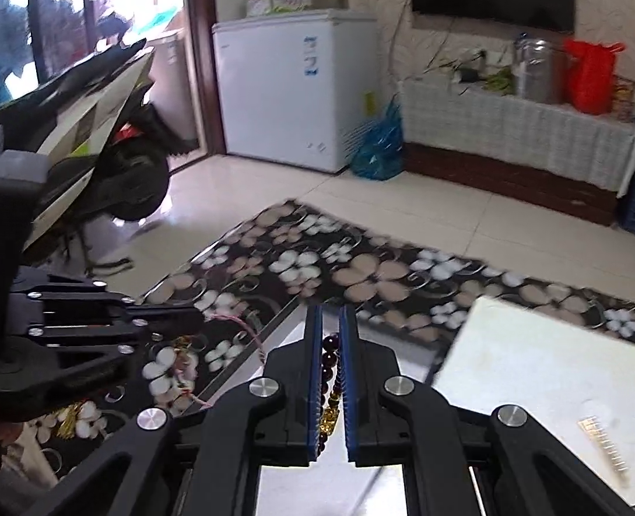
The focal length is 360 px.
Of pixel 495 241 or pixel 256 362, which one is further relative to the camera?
pixel 495 241

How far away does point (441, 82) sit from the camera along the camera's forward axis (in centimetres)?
149.7

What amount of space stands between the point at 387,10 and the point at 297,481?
7.215ft

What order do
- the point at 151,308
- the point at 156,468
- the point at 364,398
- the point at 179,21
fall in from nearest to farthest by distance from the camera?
the point at 156,468, the point at 364,398, the point at 151,308, the point at 179,21

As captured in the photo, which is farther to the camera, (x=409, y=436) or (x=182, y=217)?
(x=182, y=217)

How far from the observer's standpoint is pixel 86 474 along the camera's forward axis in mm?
51

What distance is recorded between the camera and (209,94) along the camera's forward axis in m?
1.963

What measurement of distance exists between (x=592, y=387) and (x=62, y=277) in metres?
0.389

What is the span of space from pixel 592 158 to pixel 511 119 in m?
0.416

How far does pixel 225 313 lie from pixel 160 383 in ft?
0.420

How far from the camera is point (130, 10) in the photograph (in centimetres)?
225.2

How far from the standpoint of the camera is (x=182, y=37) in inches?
74.02

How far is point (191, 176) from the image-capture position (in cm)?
200.0

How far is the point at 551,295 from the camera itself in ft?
1.387

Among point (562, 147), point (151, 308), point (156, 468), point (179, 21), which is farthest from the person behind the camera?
point (179, 21)

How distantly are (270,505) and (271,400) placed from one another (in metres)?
0.249

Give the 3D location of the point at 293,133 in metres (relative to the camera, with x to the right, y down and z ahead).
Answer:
(-0.132, -0.656, 1.821)

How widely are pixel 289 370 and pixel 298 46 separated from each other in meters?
1.754

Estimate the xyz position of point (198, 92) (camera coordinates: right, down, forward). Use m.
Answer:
(-0.760, -1.028, 2.008)

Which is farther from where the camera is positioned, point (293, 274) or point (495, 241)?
point (495, 241)

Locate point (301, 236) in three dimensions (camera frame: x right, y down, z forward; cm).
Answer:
(-2.6, -3.5, 58.0)

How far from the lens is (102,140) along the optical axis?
1.046 m

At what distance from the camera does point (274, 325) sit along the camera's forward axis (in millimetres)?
383
